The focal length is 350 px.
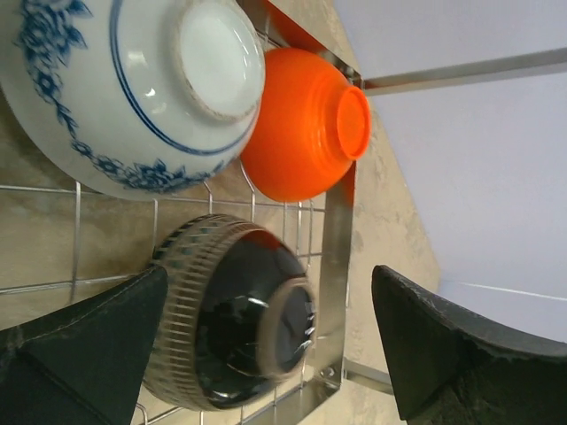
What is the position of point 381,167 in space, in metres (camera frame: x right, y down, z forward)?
(0.148, -0.076, 0.547)

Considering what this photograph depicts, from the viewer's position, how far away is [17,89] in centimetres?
12.0

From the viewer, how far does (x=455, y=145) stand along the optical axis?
1.750ft

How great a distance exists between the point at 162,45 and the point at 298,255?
27.8 centimetres

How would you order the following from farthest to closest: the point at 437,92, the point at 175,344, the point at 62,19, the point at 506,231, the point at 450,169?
the point at 506,231, the point at 450,169, the point at 437,92, the point at 175,344, the point at 62,19

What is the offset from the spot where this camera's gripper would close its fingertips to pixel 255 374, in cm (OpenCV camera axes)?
(-0.7, 5.1, 1.6)

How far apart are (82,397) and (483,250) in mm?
833

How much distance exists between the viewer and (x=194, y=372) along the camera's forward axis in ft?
0.514

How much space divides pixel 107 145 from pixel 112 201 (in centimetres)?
9.2

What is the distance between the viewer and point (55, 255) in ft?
0.607

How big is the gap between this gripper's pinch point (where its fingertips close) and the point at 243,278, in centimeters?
2.2

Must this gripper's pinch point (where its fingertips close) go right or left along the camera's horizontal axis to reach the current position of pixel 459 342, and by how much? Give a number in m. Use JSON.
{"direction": "right", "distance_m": 0.046}

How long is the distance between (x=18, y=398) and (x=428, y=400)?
0.307 ft

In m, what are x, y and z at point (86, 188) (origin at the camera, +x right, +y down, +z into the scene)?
(-0.116, -0.016, 0.196)

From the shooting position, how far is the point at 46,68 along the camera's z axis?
0.373 ft

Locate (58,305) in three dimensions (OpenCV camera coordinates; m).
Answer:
(-0.127, 0.050, 0.188)

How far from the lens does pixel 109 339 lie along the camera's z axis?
0.098 metres

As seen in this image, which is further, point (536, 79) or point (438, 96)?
point (438, 96)

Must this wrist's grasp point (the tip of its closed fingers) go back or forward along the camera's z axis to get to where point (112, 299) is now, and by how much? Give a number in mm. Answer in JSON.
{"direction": "back", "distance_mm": 47}

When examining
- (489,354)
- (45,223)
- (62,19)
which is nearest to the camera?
(489,354)

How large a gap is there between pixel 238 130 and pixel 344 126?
86 mm

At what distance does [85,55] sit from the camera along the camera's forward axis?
11.2 centimetres

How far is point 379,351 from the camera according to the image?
59.8 cm

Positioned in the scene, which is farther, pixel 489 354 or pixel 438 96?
pixel 438 96

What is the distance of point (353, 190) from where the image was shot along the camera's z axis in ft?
0.998

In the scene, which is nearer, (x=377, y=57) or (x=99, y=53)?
(x=99, y=53)

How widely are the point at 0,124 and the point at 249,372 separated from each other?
6.60 inches
